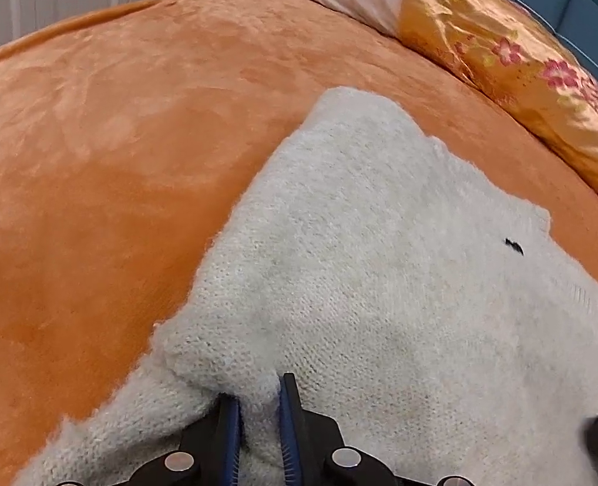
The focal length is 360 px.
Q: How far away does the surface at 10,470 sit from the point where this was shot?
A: About 2.4 inches from the camera.
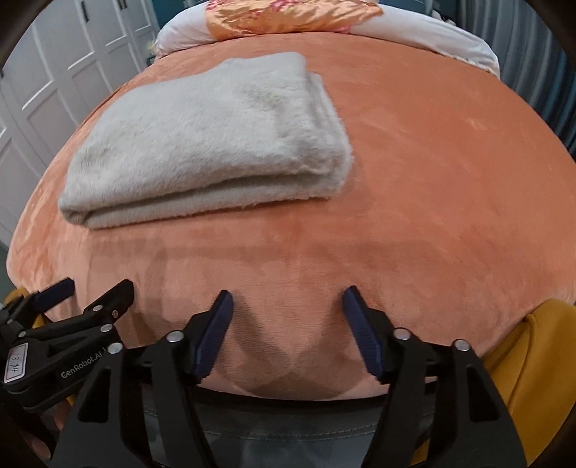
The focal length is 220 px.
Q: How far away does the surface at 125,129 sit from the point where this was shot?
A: About 5.8 inches from the camera.
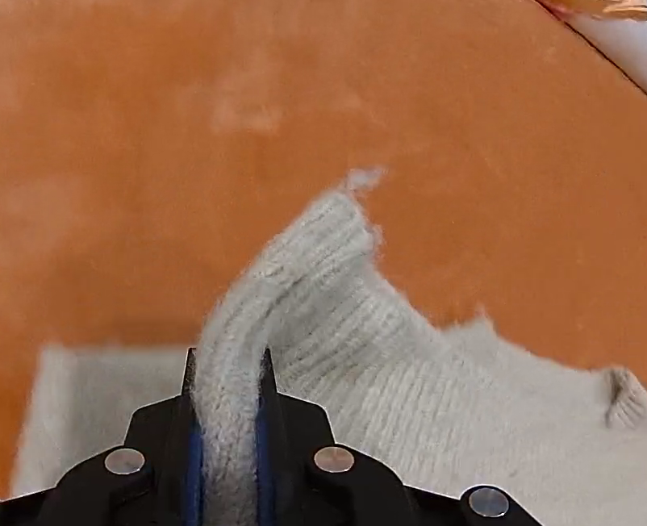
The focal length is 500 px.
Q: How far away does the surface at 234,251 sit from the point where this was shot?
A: About 9.4 inches from the camera.
